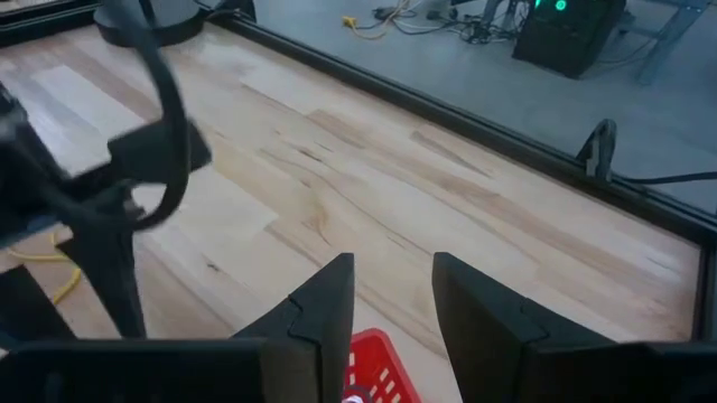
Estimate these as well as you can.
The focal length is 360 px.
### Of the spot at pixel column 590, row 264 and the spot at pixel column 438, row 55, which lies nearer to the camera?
The spot at pixel column 590, row 264

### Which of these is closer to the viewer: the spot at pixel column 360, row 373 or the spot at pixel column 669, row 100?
The spot at pixel column 360, row 373

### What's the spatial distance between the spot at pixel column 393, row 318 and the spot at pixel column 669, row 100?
285.6 centimeters

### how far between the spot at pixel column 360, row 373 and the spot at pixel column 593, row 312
19.6 centimeters

